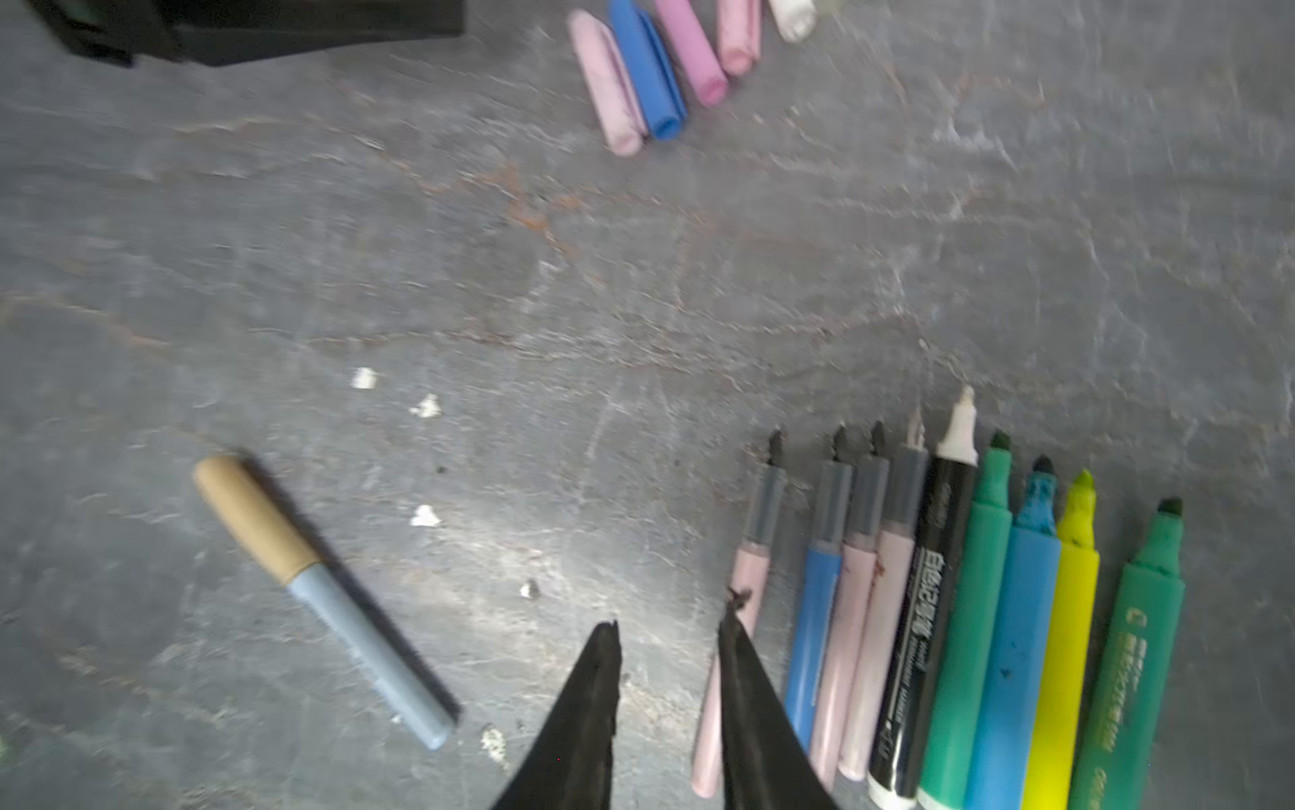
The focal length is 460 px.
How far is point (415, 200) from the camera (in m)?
0.199
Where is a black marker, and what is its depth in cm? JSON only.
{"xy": [951, 479], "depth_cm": 16.4}
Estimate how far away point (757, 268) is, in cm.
18.7
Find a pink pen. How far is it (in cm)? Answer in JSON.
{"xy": [766, 499], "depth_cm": 17.7}
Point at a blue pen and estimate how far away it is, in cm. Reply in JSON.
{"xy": [1005, 727], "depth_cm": 15.2}
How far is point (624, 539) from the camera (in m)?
0.177
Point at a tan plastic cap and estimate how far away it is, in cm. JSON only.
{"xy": [236, 499], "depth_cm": 17.7}
